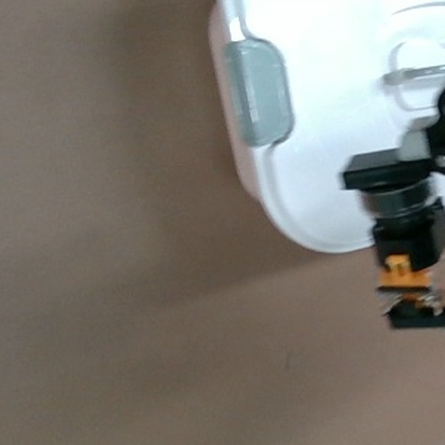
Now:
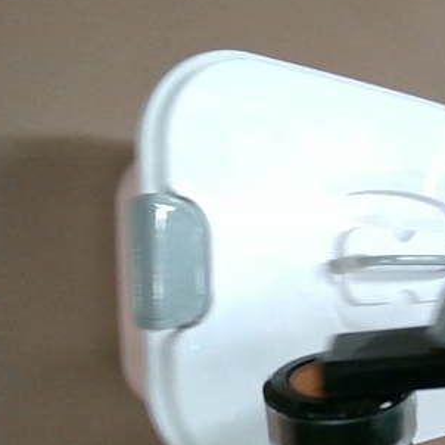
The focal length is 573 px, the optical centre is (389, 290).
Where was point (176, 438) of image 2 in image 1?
[284, 222]
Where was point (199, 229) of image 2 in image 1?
[277, 65]
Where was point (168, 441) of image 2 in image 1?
[279, 225]
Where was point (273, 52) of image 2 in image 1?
out of view
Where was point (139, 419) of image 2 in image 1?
[257, 214]
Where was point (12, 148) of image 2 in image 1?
[122, 2]
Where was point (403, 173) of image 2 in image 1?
out of view
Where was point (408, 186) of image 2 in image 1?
out of view
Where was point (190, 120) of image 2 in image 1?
out of view
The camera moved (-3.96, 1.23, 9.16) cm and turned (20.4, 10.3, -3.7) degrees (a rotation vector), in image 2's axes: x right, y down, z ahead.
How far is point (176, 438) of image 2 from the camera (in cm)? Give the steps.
Match in image 1: (284, 222)
Lens distortion: small
Corrected for the turn = (284, 222) rotated by (-20.4, -10.3, 3.7) degrees = (166, 420)
Disparity in y = 420 - 438 = -18 px
Pixels from centre = 420 - 290 = 130 px
Depth = (focal length × move down - pixels from centre × move ahead) / disparity = (573 × 1.23 - 130 × 9.16) / (-18) = (704.79 - 1190.8) / (-18) = -486.01 / (-18) = 27.0 cm
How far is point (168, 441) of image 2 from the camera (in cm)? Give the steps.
Match in image 1: (279, 225)
Lens distortion: small
Corrected for the turn = (279, 225) rotated by (-20.4, -10.3, 3.7) degrees = (160, 423)
Disparity in y = 423 - 441 = -18 px
Pixels from centre = 423 - 290 = 133 px
Depth = (focal length × move down - pixels from centre × move ahead) / disparity = (573 × 1.23 - 133 × 9.16) / (-18) = (704.79 - 1218.28) / (-18) = -513.49 / (-18) = 28.5 cm
